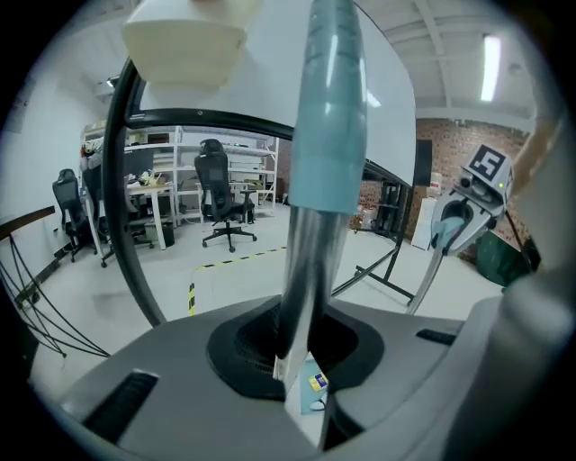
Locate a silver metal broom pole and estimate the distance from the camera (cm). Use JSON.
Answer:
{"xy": [305, 269], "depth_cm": 6.0}

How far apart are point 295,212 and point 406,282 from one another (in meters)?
1.582

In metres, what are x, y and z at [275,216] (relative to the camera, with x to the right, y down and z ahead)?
(-0.320, -0.273, 3.177)

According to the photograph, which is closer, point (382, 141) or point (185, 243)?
point (382, 141)

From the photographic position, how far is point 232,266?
1179 mm

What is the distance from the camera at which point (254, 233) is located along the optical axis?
6.637 feet

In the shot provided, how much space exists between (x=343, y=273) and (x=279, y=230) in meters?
1.288

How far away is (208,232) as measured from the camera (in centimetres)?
190.3

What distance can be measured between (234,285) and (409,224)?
3128mm

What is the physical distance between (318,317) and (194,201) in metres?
3.494

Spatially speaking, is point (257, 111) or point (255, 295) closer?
point (257, 111)

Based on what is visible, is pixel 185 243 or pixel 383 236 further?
pixel 383 236

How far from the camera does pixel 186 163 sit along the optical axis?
2.392m

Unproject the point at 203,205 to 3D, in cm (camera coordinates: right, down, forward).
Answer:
(-92.4, -24.2, 132.1)

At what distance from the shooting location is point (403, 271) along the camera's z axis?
1.208 meters

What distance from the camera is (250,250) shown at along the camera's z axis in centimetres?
150.2

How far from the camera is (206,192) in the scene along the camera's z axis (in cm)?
128.9

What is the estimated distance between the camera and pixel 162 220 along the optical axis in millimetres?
1512
